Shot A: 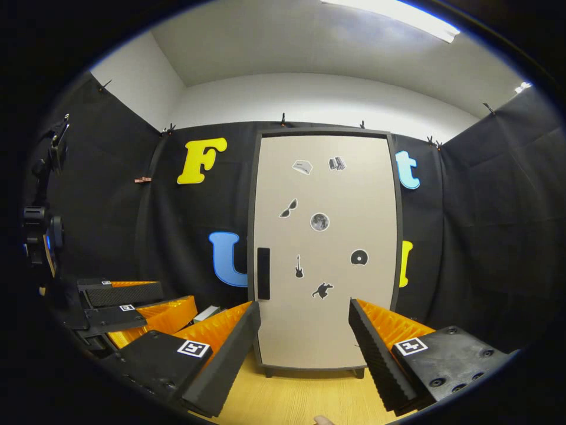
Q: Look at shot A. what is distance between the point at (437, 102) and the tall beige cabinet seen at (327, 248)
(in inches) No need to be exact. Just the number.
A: 88
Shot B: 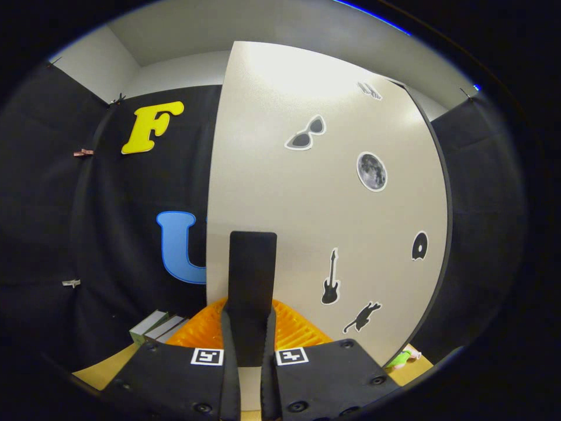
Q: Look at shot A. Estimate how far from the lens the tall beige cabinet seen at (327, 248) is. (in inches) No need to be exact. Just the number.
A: 17
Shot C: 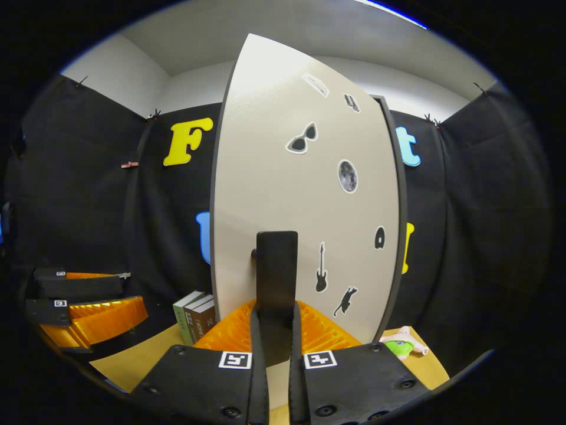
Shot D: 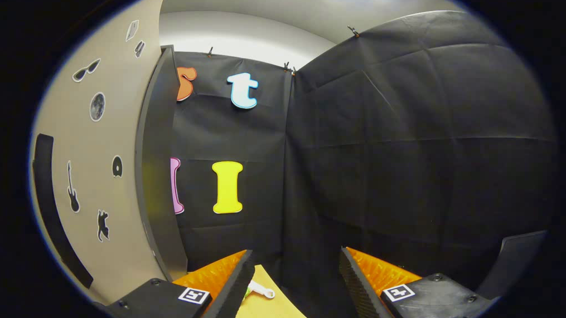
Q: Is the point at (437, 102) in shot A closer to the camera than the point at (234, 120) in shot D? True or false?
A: False.
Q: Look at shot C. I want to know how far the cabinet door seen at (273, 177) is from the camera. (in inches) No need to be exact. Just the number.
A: 7
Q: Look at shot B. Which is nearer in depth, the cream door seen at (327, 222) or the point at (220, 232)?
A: point at (220, 232)
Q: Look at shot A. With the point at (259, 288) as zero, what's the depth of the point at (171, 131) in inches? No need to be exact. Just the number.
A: 27
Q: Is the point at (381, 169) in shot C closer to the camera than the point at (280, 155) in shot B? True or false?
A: False.
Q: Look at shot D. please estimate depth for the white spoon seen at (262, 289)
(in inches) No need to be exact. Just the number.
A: 22
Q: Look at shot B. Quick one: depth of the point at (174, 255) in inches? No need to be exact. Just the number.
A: 24
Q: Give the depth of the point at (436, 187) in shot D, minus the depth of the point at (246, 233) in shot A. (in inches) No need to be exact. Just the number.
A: -21
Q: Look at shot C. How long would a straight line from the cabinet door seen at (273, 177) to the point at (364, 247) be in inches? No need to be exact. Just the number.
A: 8
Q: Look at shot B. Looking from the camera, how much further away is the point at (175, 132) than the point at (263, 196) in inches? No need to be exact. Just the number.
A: 19
